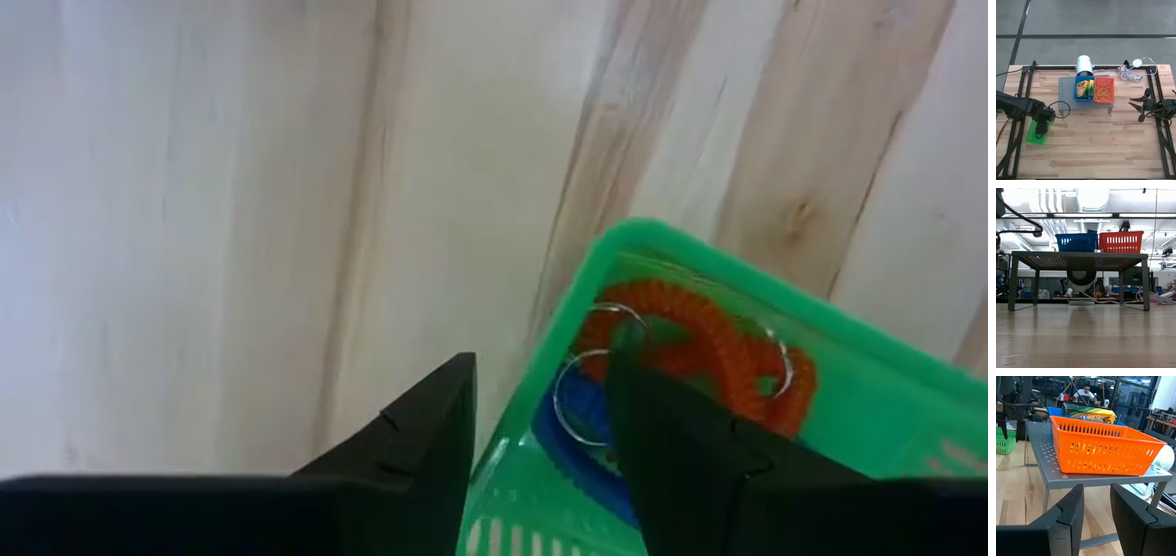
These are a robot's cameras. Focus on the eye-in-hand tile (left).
- What's the distance from my viewpoint to the surface at <912, 289> (millimetres)?
- 146 millimetres
- Range to the surface at <725, 356> (millimetres)?
- 127 millimetres
- Let me know whether the surface at <158, 62> is farther from the camera than 60 millimetres. Write 1 for yes and 0 for no.
- 1
- Please estimate how far the surface at <310, 96> lies from the surface at <725, 356>. (in millimetres)
- 125 millimetres
- Could you check if the surface at <653, 291> is closer to the camera than 70 millimetres? Write 1 for yes and 0 for no.
- 0
